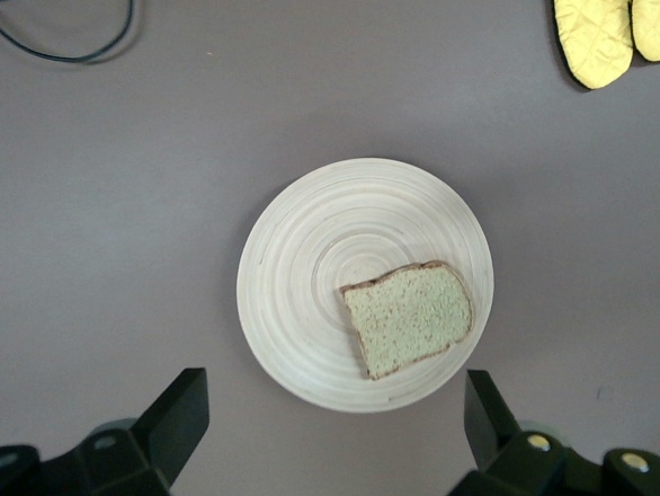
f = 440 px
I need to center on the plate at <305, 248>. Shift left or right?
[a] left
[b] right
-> [a]
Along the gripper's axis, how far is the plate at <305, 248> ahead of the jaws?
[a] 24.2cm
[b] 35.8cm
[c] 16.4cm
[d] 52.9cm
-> [b]
